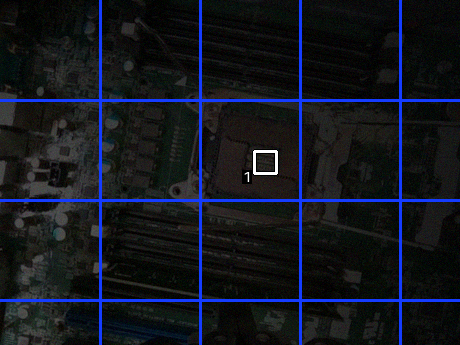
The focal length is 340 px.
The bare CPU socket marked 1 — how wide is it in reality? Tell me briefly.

About 86 mm, judging by the image.

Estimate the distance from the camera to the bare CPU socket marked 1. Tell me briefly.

Looks like 205 mm.

